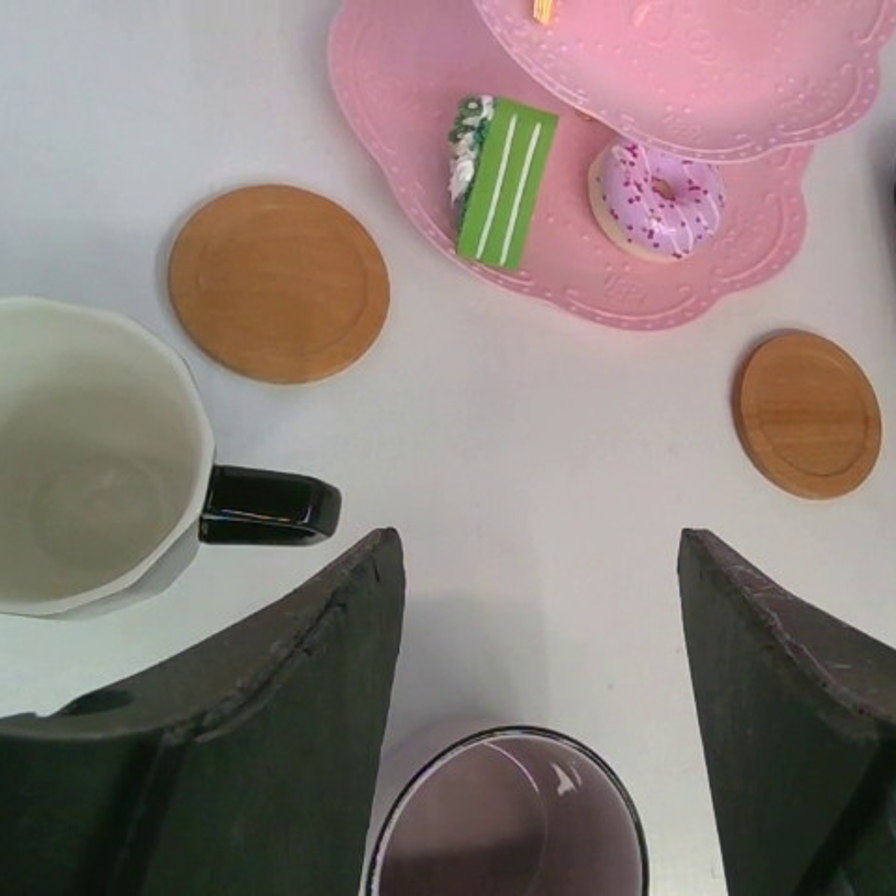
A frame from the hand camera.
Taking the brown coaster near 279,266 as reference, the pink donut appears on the right side in the photo.
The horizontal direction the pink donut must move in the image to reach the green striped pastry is left.
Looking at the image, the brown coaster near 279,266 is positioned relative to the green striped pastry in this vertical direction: down.
